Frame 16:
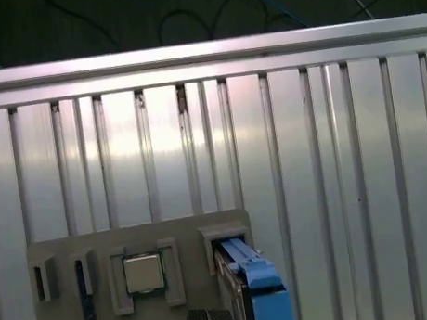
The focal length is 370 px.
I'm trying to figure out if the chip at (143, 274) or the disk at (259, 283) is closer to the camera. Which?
the disk
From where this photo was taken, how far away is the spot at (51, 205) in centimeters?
33.2 cm
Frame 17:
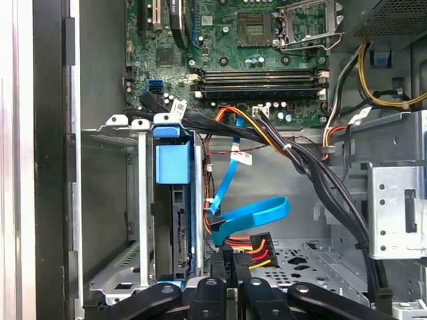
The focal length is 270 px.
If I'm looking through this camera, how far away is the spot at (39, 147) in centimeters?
16.5 cm
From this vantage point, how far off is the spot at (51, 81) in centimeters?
16.6 cm
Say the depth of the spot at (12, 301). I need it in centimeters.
34.4 cm
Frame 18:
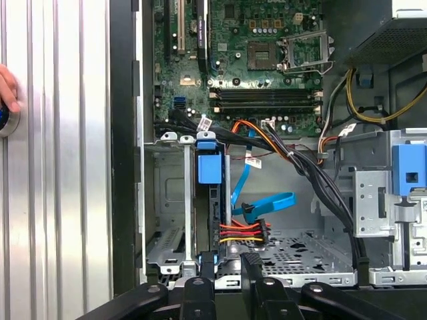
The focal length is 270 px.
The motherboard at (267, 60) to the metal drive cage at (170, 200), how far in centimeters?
25.2 cm
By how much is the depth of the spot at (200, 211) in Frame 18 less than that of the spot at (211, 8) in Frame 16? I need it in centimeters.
97.8 cm
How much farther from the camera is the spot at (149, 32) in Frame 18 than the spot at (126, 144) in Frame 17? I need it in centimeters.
6.8 cm
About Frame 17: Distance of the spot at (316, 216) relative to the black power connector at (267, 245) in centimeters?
10.7 cm
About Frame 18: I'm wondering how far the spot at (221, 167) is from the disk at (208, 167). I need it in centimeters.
1.2 cm
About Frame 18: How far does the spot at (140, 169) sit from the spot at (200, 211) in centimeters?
6.7 cm
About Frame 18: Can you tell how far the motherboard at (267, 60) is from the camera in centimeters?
38.5 cm
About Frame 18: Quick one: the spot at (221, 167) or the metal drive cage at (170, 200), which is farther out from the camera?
the metal drive cage at (170, 200)
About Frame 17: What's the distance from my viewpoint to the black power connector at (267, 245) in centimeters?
19.3 cm
